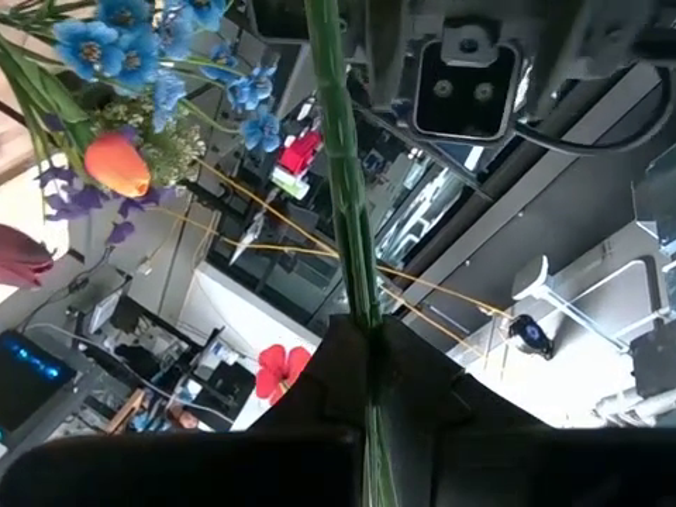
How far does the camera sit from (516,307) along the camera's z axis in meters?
4.072

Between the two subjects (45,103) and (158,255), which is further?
(158,255)

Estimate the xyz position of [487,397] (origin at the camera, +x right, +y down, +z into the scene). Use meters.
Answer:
(0.022, 0.021, 0.066)

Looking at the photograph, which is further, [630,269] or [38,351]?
[630,269]

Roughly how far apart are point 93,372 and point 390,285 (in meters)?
2.953

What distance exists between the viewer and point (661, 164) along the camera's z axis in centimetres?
296.7

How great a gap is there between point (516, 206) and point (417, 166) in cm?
90.4

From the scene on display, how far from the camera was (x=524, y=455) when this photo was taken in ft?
0.128

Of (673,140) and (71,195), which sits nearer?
(71,195)

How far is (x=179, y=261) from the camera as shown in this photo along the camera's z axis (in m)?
4.881

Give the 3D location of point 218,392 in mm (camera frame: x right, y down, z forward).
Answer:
(-879, 1024, 3357)

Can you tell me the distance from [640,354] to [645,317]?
0.952 meters

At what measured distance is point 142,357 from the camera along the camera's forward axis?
357.7cm

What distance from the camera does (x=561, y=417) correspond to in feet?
9.565

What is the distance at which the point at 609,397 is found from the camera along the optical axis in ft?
7.509

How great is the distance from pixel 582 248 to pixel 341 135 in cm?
431.1

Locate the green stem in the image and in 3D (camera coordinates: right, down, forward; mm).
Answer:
(358, 254), at (4, 0, 95)

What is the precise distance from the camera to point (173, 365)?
3472mm
